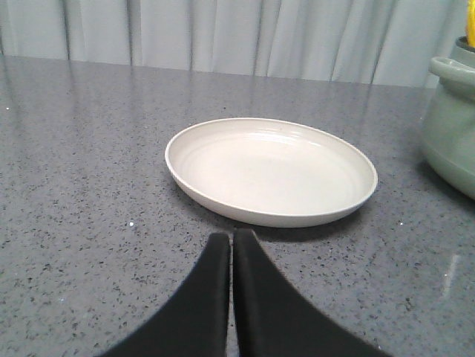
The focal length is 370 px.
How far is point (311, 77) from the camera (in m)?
0.760
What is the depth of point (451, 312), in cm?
23.4
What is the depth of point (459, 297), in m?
0.246
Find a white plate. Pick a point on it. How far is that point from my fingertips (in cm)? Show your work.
Where the fingertips would meet: at (229, 255), depth ≈ 12.0 cm
White plate: at (269, 172), depth ≈ 36.5 cm
Forward = object depth − fingertip depth = 36.5 − 12.0 = 24.5 cm
Right of the fingertips ≈ 4.0 cm
Down from the fingertips ≈ -2.0 cm
Total distance = √(forward² + right² + down²) = √(24.5² + 4.0² + (-2.0)²) = 24.9 cm
